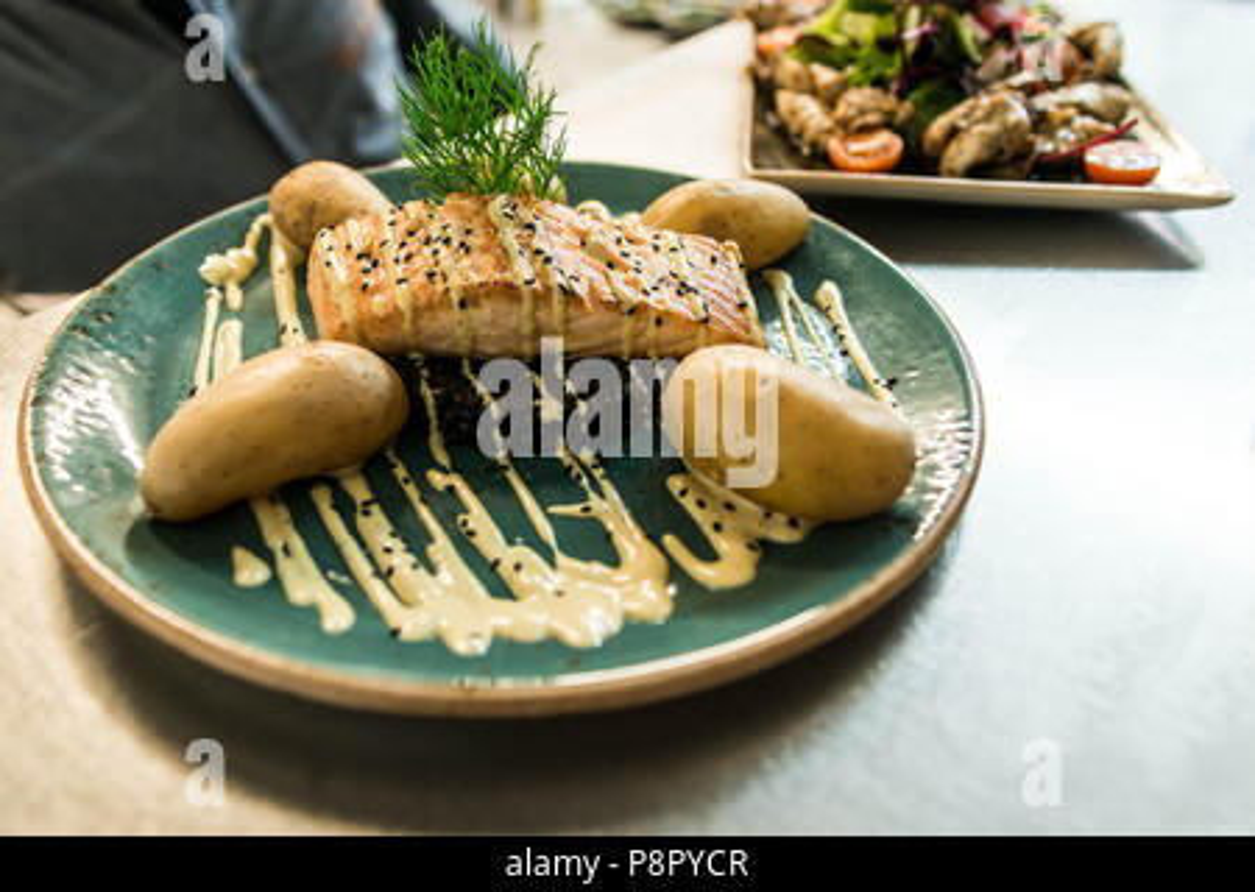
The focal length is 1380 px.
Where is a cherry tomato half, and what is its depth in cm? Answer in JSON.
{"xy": [1122, 163], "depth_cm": 58.0}
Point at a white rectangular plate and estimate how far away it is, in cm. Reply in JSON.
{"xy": [994, 190], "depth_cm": 56.3}
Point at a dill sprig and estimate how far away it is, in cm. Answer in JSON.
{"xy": [478, 121], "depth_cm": 47.0}
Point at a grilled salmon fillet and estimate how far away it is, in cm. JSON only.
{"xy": [525, 280], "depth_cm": 43.6}
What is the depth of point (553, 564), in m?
0.394
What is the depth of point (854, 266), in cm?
50.2
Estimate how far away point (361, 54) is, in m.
0.728
